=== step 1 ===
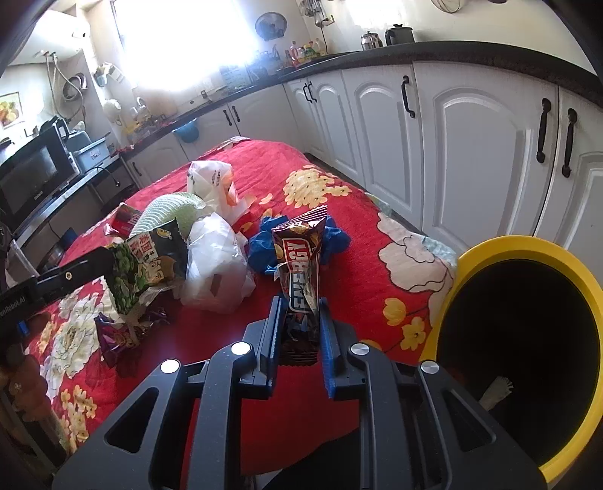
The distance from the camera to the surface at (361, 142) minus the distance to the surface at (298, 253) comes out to 78.9 cm.
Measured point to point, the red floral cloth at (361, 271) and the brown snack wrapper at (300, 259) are 5.9 cm apart.
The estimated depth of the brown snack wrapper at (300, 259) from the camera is 11.5 cm.
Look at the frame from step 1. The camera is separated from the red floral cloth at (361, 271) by 15.5 cm.
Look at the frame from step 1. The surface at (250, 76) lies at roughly 161.7 cm from the camera.
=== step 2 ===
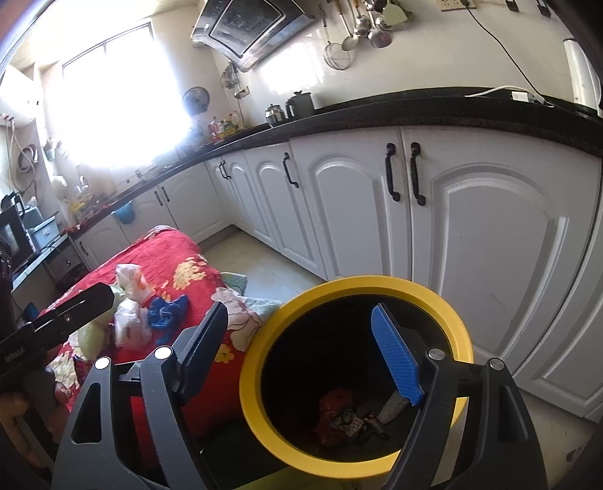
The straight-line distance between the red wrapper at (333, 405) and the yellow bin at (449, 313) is 28.0 cm.
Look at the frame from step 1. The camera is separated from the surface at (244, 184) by 32.8 cm.
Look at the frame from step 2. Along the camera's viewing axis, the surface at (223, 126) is 178.7 cm out.
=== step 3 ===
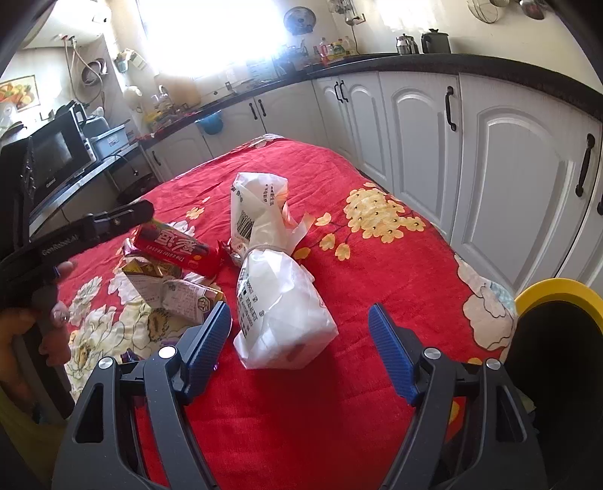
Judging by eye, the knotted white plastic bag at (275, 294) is 11.7 cm from the camera.
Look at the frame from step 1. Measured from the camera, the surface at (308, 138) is 151.5 cm away.
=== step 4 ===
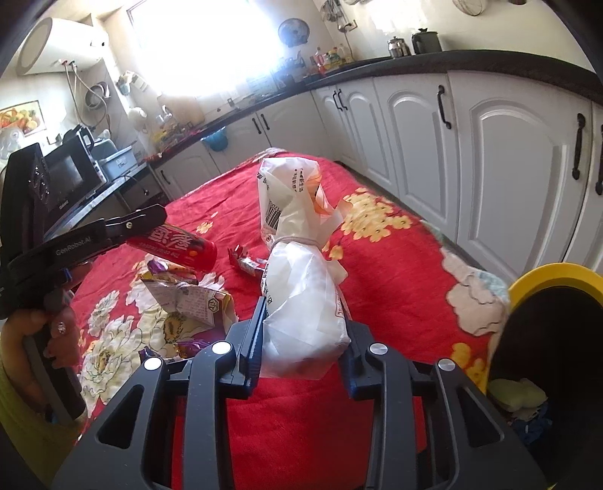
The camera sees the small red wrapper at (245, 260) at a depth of 24.4 cm.
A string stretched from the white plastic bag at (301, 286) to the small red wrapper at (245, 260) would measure 15.8 cm.
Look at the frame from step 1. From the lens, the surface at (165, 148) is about 131.5 cm away.
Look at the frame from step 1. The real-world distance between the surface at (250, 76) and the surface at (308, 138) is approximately 91.5 cm.
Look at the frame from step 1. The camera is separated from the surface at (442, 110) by 41.4 cm.
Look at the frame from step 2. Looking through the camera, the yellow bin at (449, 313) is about 23.0 cm away.
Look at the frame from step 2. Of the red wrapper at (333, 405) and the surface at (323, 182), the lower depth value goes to the red wrapper at (333, 405).
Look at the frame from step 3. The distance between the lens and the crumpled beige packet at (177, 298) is 18.1 cm.
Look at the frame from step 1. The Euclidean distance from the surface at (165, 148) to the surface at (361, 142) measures 129.8 cm.
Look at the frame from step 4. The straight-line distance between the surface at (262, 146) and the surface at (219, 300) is 152.7 cm.
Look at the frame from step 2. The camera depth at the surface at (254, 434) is 17.3 cm.
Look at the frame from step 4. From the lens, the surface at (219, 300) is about 19.6 cm away.
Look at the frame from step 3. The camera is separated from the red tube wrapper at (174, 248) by 19.5 cm.
